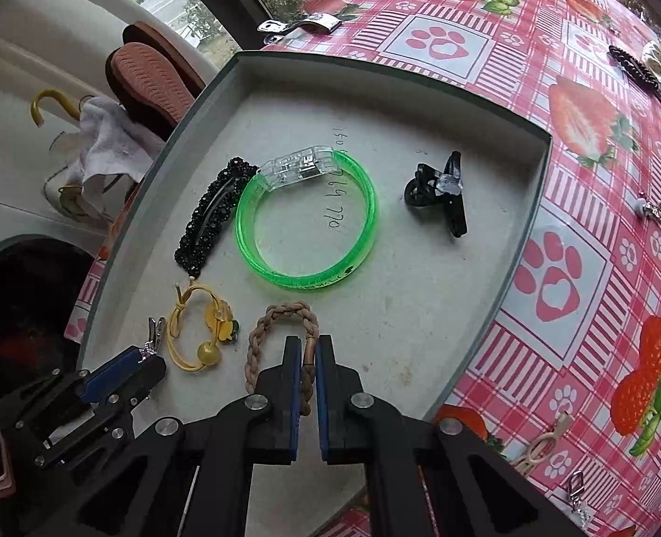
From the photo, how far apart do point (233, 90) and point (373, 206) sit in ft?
0.483

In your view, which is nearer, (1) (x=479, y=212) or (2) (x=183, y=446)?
(2) (x=183, y=446)

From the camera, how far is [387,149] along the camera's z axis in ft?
0.493

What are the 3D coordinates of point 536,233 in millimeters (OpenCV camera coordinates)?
(111, -19, 125)

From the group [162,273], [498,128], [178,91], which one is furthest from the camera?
[178,91]

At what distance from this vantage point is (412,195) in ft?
0.443

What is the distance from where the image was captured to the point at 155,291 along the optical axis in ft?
0.605

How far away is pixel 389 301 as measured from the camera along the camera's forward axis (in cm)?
13.8

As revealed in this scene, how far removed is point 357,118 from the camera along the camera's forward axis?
0.521ft

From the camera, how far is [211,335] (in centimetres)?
16.2

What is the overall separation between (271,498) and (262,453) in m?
0.122

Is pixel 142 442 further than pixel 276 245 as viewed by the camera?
No

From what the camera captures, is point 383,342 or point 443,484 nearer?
point 443,484

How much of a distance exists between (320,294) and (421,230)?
6.1cm

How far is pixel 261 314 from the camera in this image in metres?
0.155

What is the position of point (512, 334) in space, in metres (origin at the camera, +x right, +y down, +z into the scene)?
(0.092, 0.032, 0.122)

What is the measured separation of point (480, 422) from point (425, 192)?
0.117 meters

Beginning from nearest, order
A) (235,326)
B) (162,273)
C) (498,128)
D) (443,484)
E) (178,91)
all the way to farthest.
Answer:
(443,484) < (498,128) < (235,326) < (162,273) < (178,91)

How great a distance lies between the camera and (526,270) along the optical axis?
124mm

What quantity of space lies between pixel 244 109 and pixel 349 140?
0.096m

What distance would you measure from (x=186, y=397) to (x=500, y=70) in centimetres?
31.5

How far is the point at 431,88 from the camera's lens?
0.399ft

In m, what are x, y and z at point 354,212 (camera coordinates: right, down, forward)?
(0.013, -0.029, 0.150)
